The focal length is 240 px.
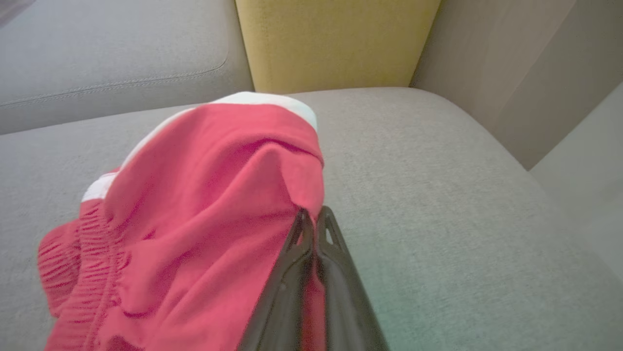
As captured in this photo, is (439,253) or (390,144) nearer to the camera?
(439,253)

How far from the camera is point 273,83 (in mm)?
406

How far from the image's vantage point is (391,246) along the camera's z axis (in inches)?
7.43

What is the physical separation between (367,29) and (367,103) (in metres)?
0.124

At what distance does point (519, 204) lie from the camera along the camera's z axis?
221 millimetres

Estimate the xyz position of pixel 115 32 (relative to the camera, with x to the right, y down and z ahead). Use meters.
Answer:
(-0.370, -0.305, 0.432)

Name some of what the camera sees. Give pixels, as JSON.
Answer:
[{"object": "garment", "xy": [209, 209]}]

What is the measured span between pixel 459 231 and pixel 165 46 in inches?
21.26

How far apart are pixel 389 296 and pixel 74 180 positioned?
0.933 ft

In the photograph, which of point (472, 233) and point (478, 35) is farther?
point (478, 35)

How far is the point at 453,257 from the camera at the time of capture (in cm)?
18.7

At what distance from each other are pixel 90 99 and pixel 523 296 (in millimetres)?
604

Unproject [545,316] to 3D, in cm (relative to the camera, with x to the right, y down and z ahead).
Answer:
(16.7, 8.6, 16.3)

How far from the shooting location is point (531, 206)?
221 millimetres

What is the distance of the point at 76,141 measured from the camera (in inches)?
9.70

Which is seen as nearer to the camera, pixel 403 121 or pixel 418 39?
pixel 403 121

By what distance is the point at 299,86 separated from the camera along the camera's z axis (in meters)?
0.405

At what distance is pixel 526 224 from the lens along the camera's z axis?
0.678 ft
